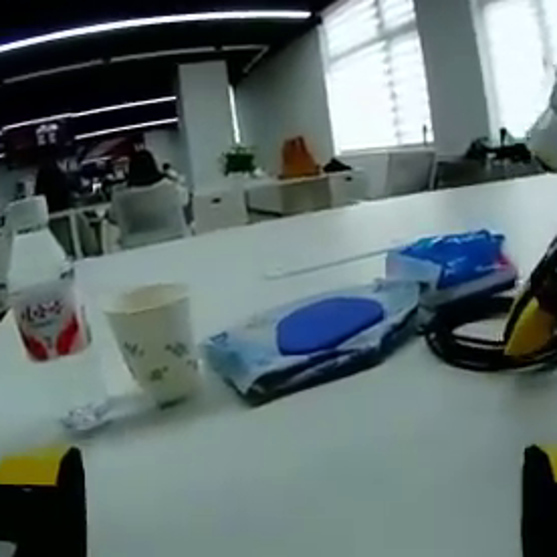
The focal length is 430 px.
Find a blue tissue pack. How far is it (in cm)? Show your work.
Position in the image: (309, 342)
Edge pixels: (216, 372), (415, 306)
Size in the image = sqrt((415 - 216)^2 + (372 - 306)^2) = 210 px
True size ≈ 19.0 cm
Distance from the camera = focal length * true size / size in the image = 430 * 19.0 / 210 = 38.9 cm
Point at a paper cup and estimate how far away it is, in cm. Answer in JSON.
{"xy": [148, 317], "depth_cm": 29.0}
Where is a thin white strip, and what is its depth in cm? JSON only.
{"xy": [162, 120], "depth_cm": 561.9}
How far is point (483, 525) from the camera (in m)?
0.161
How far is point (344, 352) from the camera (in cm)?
34.1
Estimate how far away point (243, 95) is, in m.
6.085
